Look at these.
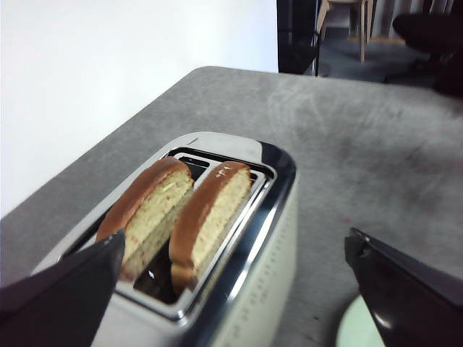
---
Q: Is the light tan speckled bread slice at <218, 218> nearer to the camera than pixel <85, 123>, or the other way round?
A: the light tan speckled bread slice at <218, 218>
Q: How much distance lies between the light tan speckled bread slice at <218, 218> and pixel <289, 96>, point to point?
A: approximately 0.617 meters
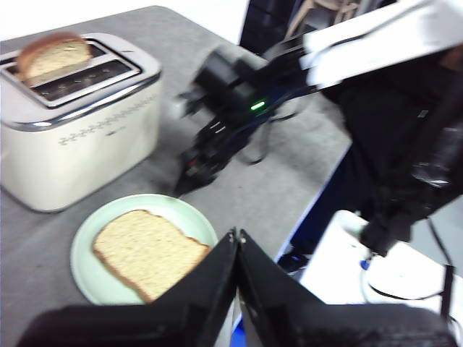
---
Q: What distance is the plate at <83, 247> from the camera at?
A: approximately 0.462 meters
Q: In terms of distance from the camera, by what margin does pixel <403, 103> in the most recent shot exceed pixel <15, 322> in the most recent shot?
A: approximately 0.372 meters
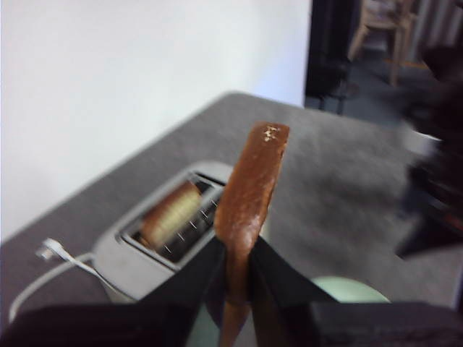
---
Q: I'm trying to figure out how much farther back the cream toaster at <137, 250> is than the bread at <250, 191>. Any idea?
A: approximately 0.308 meters
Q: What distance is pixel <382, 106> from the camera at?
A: approximately 2.681 meters
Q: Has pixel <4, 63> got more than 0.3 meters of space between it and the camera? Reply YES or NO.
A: YES
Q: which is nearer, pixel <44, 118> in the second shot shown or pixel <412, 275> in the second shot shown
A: pixel <44, 118> in the second shot shown
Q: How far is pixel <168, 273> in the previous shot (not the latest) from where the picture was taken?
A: approximately 0.452 meters
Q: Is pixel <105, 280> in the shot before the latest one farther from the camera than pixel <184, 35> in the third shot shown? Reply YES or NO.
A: NO
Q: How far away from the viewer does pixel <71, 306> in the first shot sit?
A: approximately 0.095 meters
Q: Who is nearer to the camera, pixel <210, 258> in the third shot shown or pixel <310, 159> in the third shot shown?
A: pixel <210, 258> in the third shot shown
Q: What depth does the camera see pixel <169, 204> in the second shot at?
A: approximately 0.543 meters
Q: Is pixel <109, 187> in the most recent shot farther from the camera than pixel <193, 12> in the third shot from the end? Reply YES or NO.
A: NO
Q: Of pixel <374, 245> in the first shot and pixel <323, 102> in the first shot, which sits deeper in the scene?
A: pixel <323, 102> in the first shot
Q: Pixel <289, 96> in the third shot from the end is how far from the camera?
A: approximately 0.805 meters
